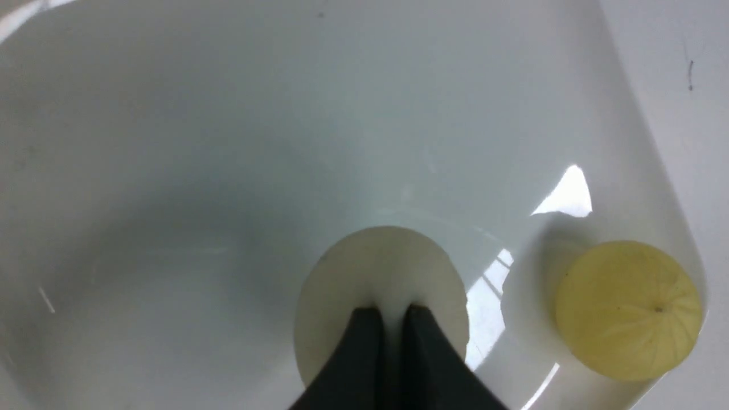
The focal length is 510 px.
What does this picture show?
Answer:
A dark two-fingered gripper is over a pale round object in a smooth, light-coloured container, with a yellow rounded object off to the right.
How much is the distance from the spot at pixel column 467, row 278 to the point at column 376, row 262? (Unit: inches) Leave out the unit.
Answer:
3.0
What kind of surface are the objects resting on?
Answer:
They are on a smooth, shiny, whitish-grey surface that looks like the inside of a tray or bin.
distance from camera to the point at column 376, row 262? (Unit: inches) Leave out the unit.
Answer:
4.7
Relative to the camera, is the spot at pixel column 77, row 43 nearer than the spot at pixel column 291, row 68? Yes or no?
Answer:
Yes.
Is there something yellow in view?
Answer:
Yes, a rounded yellow object.
